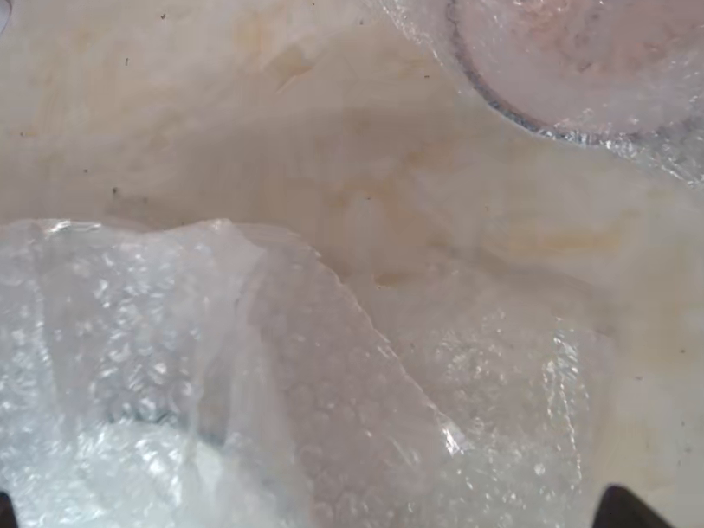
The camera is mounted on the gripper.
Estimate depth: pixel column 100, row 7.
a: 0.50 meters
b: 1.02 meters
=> a: 0.50 meters
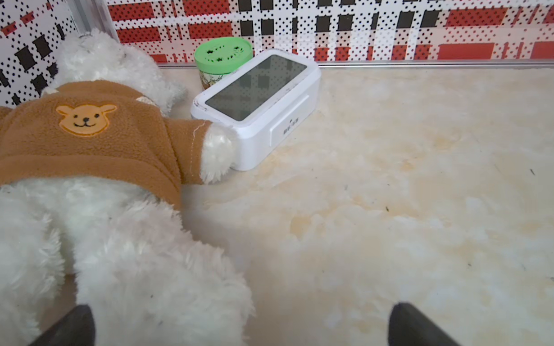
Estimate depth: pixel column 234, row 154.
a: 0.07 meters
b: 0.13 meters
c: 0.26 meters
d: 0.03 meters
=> c: 0.26 meters
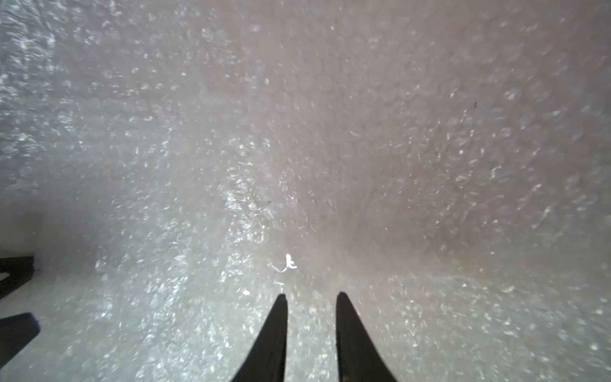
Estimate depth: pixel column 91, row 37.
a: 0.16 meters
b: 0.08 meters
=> a: 0.16 meters
